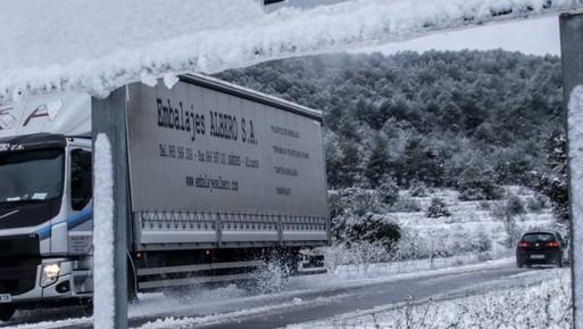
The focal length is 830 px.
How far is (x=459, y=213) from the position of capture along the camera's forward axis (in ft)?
187

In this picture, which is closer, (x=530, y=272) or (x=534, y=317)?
(x=534, y=317)

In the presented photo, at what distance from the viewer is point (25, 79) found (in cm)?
354

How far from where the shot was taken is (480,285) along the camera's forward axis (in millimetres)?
19078

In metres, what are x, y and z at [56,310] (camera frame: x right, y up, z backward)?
(-4.70, -2.91, -16.14)

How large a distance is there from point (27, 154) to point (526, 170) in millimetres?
54669

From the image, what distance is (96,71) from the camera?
335 cm

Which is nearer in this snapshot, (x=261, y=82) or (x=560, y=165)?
(x=560, y=165)

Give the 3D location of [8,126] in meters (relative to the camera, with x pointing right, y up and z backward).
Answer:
(-4.80, 0.65, -13.75)

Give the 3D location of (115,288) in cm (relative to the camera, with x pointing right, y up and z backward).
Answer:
(-72, -50, -331)

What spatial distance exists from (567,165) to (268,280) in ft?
55.3

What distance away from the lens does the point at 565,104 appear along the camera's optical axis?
2.59m

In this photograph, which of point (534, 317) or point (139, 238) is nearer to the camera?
point (534, 317)

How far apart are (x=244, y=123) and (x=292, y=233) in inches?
133

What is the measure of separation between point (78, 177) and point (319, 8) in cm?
1067

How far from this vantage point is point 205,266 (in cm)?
1644

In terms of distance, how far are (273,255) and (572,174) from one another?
17336 millimetres

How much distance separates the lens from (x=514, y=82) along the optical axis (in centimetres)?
7380

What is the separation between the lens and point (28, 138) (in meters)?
13.1

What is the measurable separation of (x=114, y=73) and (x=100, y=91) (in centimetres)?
11

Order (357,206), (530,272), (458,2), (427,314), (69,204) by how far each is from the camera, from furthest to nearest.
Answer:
(357,206) > (530,272) > (69,204) > (427,314) > (458,2)

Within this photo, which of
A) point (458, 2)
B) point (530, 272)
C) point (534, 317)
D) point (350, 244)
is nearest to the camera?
point (458, 2)

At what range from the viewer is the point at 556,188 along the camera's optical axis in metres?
27.9
